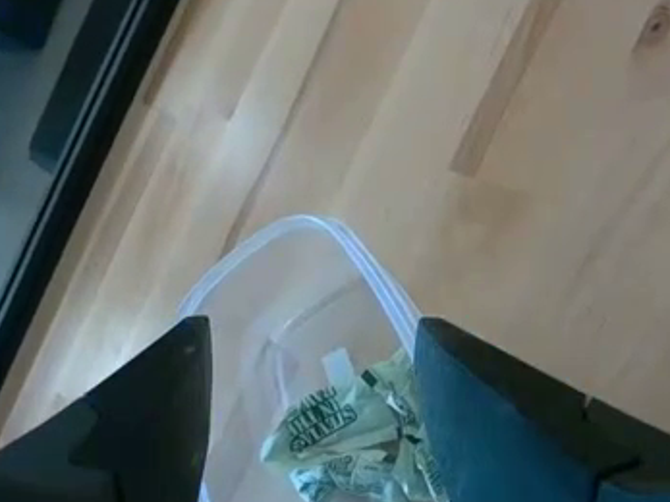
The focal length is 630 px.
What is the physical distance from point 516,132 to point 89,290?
0.824 ft

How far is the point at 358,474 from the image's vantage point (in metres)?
0.21

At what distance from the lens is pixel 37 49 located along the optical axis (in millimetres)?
2191

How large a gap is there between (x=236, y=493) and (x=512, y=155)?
0.17m

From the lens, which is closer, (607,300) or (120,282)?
(607,300)

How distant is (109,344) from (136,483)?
29.1 centimetres

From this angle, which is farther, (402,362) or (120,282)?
(120,282)

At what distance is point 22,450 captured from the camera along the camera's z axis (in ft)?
0.19

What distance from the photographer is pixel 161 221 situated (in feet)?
1.09

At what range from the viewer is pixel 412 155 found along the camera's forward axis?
252mm

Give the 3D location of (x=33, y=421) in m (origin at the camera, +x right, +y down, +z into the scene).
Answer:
(-0.180, 0.102, 0.356)

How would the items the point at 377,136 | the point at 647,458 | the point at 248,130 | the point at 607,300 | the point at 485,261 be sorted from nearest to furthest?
the point at 647,458 → the point at 607,300 → the point at 485,261 → the point at 377,136 → the point at 248,130

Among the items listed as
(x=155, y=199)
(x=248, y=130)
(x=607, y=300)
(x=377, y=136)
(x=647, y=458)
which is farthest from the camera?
(x=155, y=199)

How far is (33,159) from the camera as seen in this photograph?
6.687 ft

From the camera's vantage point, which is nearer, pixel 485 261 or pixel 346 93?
pixel 485 261

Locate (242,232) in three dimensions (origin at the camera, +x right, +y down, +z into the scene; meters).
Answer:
(-0.045, -0.009, 0.295)

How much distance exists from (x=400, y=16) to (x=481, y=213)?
100 mm

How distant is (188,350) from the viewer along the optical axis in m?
0.09

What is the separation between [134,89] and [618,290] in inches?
11.56

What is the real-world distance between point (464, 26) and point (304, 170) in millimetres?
89

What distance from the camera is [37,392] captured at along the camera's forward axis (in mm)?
360

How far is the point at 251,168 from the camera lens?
0.30 m

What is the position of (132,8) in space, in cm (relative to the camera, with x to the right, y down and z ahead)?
(-12.3, -14.7, 36.3)
